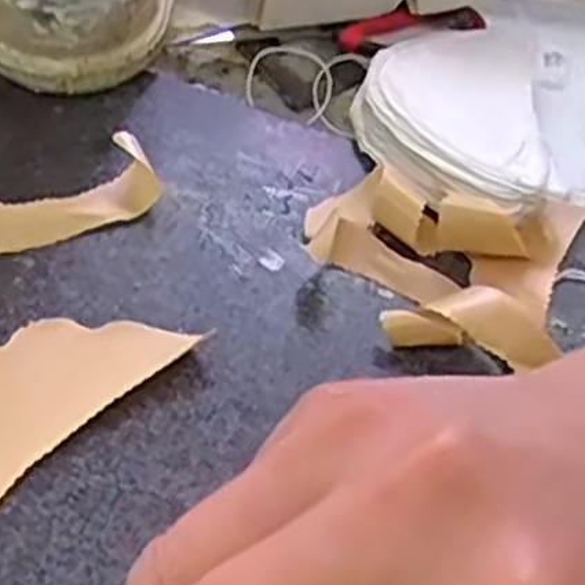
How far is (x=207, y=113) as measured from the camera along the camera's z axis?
0.503 meters

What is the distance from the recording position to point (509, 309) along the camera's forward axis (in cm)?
41.1

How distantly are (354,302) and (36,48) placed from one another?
20.5cm

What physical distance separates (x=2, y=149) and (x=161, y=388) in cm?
15.8

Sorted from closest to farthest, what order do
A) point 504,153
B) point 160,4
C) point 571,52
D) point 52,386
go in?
point 52,386 < point 504,153 < point 160,4 < point 571,52

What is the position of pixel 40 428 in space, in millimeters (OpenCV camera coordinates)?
(-98, 53, 381)

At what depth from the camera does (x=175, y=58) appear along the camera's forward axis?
0.548m

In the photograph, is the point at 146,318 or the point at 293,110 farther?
the point at 293,110

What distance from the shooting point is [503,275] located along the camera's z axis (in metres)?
0.443

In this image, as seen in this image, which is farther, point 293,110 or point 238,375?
point 293,110

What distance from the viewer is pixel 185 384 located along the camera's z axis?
1.327ft

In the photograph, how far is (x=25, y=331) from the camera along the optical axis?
0.407 m

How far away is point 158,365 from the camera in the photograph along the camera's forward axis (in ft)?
1.330

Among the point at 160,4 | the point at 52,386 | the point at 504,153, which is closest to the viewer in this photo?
the point at 52,386

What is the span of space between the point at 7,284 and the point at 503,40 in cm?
31.6

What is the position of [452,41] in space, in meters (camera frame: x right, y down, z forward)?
(0.091, -0.143, 0.542)

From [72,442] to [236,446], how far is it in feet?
0.211

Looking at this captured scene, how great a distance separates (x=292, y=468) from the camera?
17.3 cm

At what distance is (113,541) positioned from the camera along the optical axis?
0.361 meters

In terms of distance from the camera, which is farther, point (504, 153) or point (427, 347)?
point (504, 153)

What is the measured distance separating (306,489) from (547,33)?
0.477 meters

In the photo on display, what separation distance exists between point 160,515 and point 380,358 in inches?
4.54

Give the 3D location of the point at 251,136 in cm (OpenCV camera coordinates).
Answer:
(-2.1, -7.9, 48.9)
